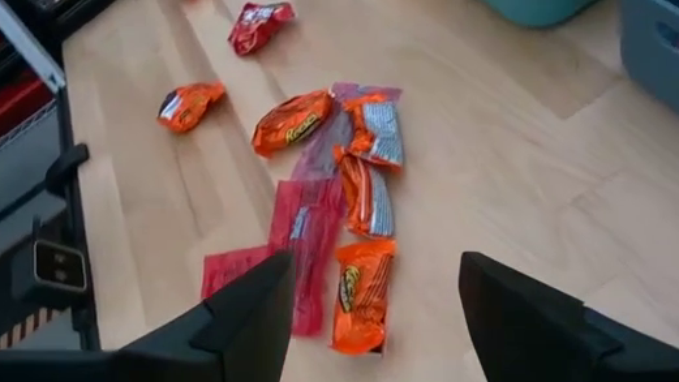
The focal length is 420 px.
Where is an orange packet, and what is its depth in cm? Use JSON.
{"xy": [365, 258], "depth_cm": 26.2}
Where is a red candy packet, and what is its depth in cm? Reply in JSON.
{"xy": [306, 219], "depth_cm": 30.3}
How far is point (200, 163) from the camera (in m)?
0.384
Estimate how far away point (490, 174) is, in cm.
27.5
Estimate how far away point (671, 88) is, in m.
0.229
